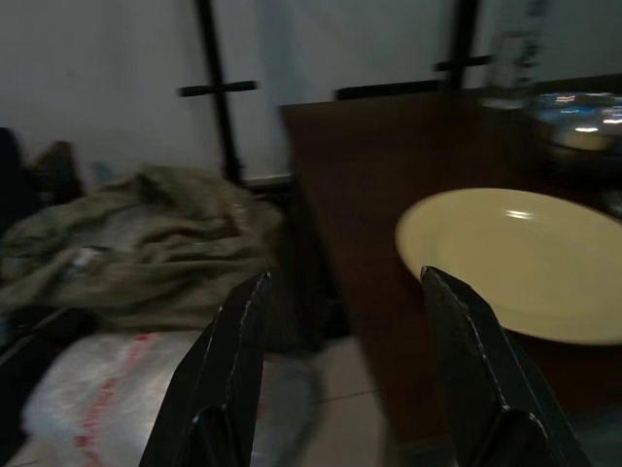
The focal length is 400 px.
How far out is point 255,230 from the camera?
36.54 inches

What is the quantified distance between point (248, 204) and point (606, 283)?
2.613 feet

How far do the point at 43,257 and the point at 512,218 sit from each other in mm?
935

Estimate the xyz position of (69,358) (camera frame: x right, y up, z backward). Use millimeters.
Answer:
(-512, -258, -826)

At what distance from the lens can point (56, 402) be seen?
30.15 inches

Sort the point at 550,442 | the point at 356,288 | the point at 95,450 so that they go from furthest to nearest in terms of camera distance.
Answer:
the point at 95,450
the point at 356,288
the point at 550,442

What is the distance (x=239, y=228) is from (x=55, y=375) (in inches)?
18.74

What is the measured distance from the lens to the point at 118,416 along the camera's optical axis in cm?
71.3

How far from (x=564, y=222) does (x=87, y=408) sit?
82.6cm

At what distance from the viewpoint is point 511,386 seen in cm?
6.9

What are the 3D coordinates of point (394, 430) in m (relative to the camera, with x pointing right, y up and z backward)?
(0.048, -0.120, -0.243)

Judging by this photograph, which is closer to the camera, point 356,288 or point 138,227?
point 356,288

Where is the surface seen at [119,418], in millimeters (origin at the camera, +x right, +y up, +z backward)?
(-352, -330, -712)

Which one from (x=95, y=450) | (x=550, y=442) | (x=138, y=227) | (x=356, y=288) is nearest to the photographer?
(x=550, y=442)

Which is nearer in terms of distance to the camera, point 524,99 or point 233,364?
point 233,364

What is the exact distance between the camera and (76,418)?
0.736 m

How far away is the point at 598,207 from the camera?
1.454 feet

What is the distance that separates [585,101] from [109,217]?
0.974 metres

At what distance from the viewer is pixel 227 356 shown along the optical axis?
7.5 centimetres

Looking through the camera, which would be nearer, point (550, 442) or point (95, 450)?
point (550, 442)

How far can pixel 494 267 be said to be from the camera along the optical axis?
0.361 metres

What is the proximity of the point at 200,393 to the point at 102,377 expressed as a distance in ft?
2.809

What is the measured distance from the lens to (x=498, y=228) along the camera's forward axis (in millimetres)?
411
